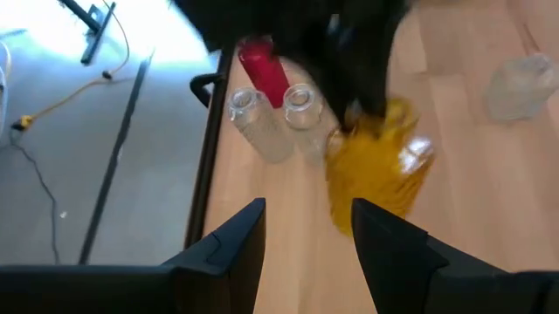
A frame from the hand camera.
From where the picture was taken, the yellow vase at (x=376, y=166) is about seventeen centimetres away.
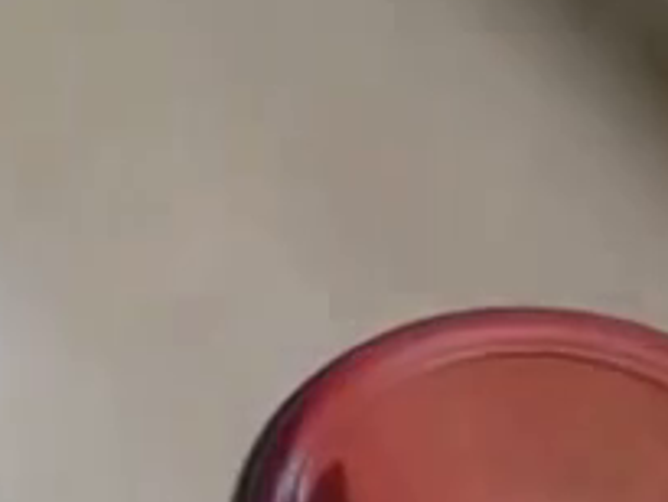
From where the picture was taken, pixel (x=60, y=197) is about twenty-two centimetres away.
